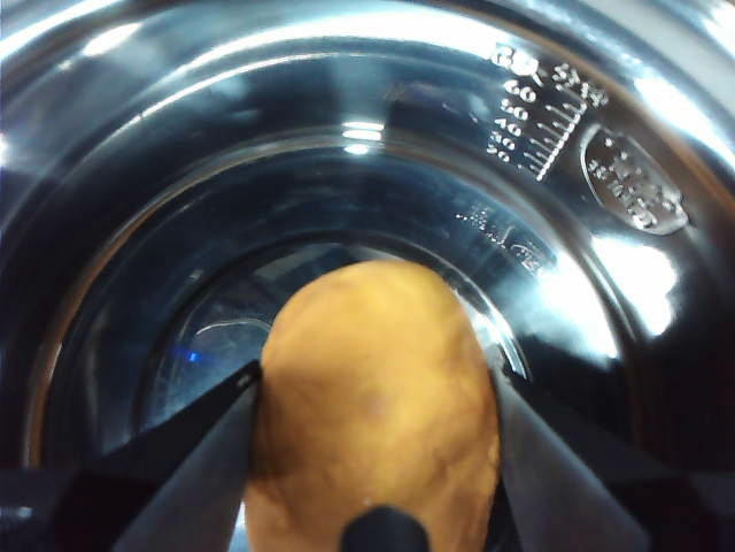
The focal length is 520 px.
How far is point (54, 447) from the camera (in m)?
0.16
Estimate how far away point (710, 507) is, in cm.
6.1
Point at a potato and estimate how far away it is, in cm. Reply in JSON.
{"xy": [378, 403], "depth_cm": 10.1}
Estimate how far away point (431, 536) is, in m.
0.10
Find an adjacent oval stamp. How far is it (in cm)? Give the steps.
Location: (634, 179)
Opposite edges: (588, 139), (671, 232)
Apparent span = √((671 - 588)² + (232 - 139)²) = 125 px
Actual span ≈ 2.7 cm
Distance = focal length × actual span / apparent span = 520 × 2.7 / 125 = 11.2 cm
